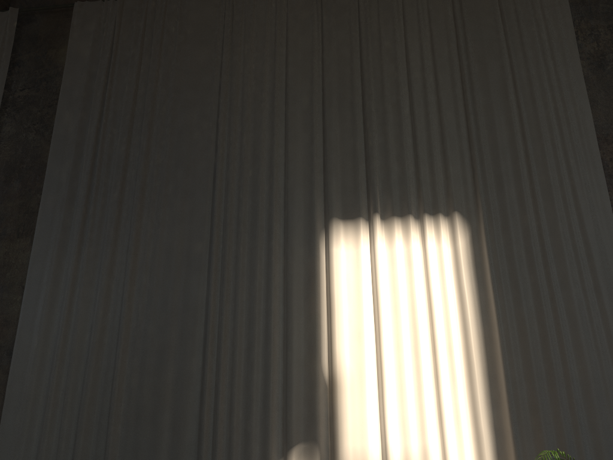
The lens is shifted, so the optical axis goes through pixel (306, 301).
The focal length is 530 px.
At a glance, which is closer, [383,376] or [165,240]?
[383,376]

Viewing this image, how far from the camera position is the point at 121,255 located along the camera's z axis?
7163 mm

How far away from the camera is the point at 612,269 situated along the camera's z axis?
21.0 feet

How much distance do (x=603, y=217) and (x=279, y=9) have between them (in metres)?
5.66

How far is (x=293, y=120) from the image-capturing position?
24.6 ft

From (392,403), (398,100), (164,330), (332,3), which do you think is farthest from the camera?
(332,3)

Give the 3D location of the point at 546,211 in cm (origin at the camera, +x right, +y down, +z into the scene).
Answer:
(308, -114, 673)

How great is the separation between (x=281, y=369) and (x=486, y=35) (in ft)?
18.6

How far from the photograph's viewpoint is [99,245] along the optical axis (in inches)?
286

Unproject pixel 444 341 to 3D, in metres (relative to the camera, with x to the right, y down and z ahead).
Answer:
(1.66, 0.49, 6.32)

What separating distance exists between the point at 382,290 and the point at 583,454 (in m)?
2.87

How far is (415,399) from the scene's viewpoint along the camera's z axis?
6152mm

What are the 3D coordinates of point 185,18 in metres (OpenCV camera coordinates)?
(-1.92, -4.47, 8.33)

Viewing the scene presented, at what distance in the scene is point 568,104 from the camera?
7.12 m

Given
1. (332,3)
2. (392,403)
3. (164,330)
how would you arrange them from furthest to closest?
(332,3)
(164,330)
(392,403)

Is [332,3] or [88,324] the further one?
[332,3]

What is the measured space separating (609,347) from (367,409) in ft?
9.52

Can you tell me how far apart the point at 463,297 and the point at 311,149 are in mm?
2918

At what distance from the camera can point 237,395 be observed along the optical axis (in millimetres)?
6358

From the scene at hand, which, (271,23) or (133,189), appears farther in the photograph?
(271,23)

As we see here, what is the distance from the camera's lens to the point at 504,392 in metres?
6.00

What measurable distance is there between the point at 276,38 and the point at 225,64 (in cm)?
87

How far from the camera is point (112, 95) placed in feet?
26.3
